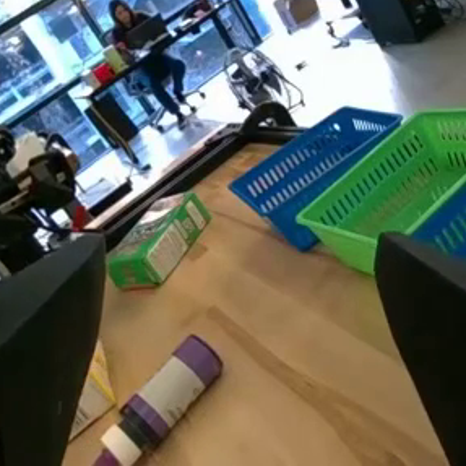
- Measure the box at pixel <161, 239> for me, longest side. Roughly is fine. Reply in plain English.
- Roughly 14 cm.
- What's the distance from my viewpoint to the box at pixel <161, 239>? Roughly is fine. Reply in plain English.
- Around 58 cm.
